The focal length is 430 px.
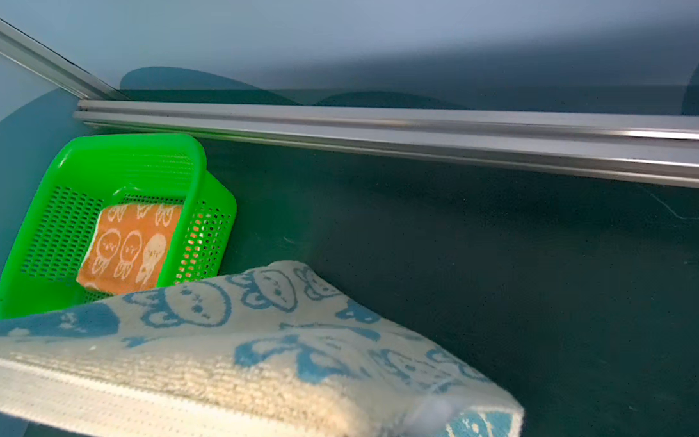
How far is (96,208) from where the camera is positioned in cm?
70.6

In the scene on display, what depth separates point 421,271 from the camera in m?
0.400

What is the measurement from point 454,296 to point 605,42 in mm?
211

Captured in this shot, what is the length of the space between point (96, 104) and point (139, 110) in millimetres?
108

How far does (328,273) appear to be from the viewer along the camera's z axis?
0.454m

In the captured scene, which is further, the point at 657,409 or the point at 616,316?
the point at 616,316

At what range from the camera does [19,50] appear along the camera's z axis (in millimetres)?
608

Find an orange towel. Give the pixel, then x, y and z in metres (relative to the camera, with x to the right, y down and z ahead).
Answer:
(132,247), at (-0.308, 0.037, 0.616)

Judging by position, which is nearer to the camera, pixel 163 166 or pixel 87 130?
pixel 163 166

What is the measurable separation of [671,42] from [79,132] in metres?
0.791

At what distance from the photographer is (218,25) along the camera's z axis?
411 mm

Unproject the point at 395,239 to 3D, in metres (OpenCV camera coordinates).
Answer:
(0.046, 0.018, 0.424)

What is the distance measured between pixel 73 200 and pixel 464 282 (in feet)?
2.034

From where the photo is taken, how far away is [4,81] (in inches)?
24.75

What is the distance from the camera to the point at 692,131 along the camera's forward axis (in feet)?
0.818

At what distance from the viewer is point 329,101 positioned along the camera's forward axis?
1.583 feet

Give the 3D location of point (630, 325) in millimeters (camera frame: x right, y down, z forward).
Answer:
(200, 71, 302)

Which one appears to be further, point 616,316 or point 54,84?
point 54,84
